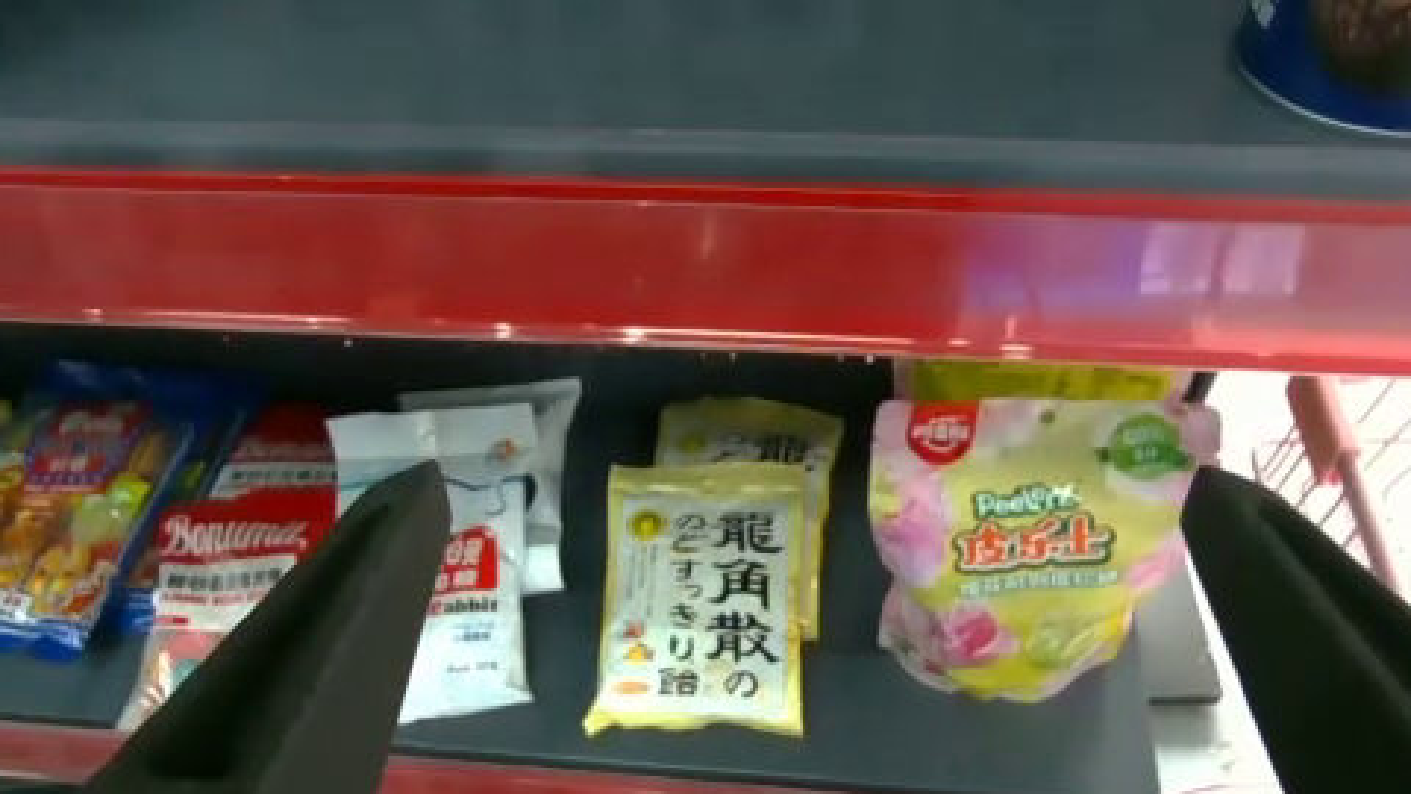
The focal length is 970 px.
How wide is the yellow bag at x=704, y=601, for grasping purposes? Report lengths in meters.
=> 0.12 metres
i need the depth for the yellow bag at x=704, y=601
Report lengths in meters.
=> 0.61 metres
